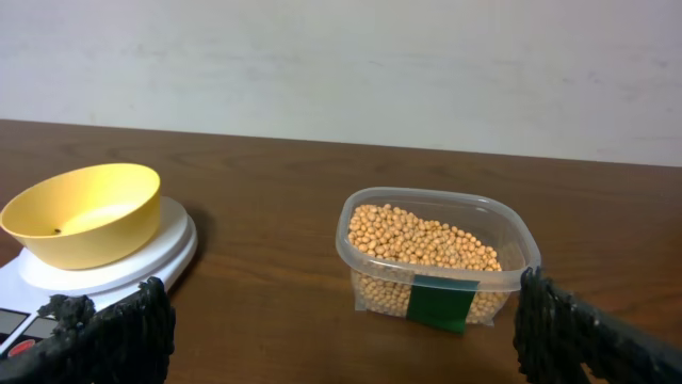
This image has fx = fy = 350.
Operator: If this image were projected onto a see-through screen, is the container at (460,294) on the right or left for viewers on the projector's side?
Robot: right
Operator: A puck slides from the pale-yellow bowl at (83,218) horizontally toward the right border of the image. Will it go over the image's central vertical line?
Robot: yes
